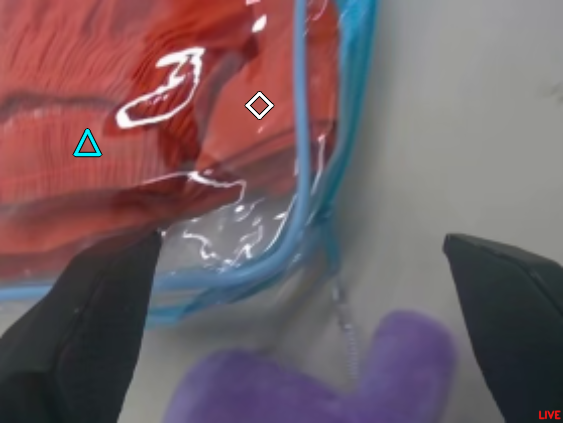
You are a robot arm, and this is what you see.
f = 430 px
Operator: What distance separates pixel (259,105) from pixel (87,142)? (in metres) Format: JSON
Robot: {"estimate_m": 0.063}
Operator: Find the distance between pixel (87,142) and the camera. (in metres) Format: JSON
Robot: {"estimate_m": 0.148}
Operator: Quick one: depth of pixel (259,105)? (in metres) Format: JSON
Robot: {"estimate_m": 0.139}
